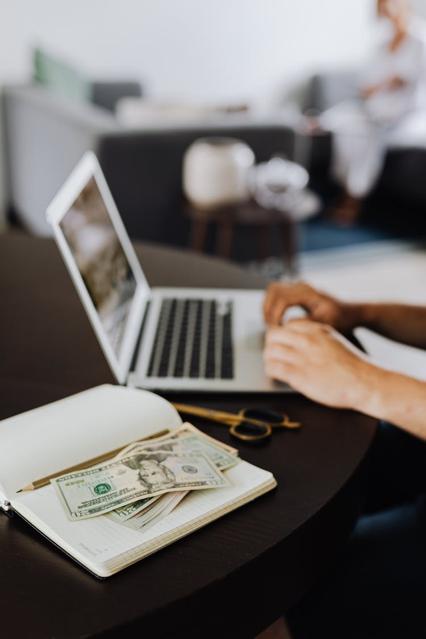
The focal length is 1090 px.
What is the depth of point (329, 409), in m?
1.137
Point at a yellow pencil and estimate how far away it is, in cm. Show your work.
Location: (84, 464)
Endpoints: (16, 491), (167, 430)
Span in the image = sqrt((167 - 16)**2 + (491 - 430)**2) = 163 px
Actual span ~ 14.9 cm
Depth = focal length * actual span / span in the image = 1090 * 14.9 / 163 = 99.6 cm
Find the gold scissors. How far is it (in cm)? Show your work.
Location: (242, 421)
Endpoints: (172, 404), (297, 427)
Span in the image = sqrt((297 - 172)**2 + (427 - 404)**2) = 127 px
Actual span ~ 12.8 cm
Depth = focal length * actual span / span in the image = 1090 * 12.8 / 127 = 109.9 cm
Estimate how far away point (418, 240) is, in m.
3.907
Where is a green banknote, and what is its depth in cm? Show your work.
Location: (134, 481)
Endpoints: (57, 495), (214, 466)
Span in the image = sqrt((214 - 57)**2 + (495 - 466)**2) = 160 px
Actual span ~ 14.2 cm
Depth = focal length * actual span / span in the image = 1090 * 14.2 / 160 = 96.7 cm
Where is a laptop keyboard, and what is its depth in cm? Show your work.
Location: (193, 340)
Endpoints: (148, 376), (232, 303)
Span in the image = sqrt((232 - 148)**2 + (376 - 303)**2) = 111 px
Actual span ~ 13.1 cm
Depth = focal length * actual span / span in the image = 1090 * 13.1 / 111 = 128.6 cm
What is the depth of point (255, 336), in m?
1.313
